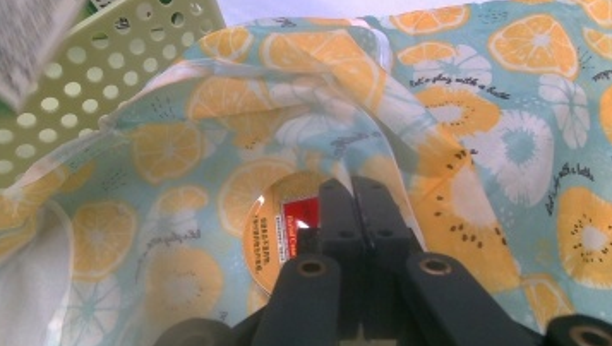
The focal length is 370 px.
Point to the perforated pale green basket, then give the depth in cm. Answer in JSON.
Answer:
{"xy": [64, 93], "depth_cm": 21.7}

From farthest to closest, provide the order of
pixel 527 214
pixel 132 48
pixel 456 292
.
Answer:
pixel 132 48, pixel 527 214, pixel 456 292

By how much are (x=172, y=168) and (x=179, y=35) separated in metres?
0.085

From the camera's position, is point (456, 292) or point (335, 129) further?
point (335, 129)

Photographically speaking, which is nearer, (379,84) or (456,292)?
(456,292)

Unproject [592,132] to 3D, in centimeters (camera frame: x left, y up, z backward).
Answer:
(-15.6, 2.2, -19.7)

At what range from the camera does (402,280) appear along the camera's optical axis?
2.84 inches

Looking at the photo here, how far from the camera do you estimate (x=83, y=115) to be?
9.15 inches

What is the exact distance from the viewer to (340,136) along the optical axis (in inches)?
7.05

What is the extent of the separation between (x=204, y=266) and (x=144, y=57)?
134 millimetres

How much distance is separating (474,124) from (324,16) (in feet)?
0.504

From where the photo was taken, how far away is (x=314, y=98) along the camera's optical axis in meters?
0.190

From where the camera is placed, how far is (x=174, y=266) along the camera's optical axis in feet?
0.684

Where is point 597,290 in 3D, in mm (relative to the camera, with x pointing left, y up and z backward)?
(-130, -52, -160)

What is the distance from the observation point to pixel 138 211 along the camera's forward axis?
22.9 cm

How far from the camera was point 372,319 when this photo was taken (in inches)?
3.15

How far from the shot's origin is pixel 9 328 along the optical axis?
21.0 cm

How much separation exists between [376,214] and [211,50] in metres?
0.142
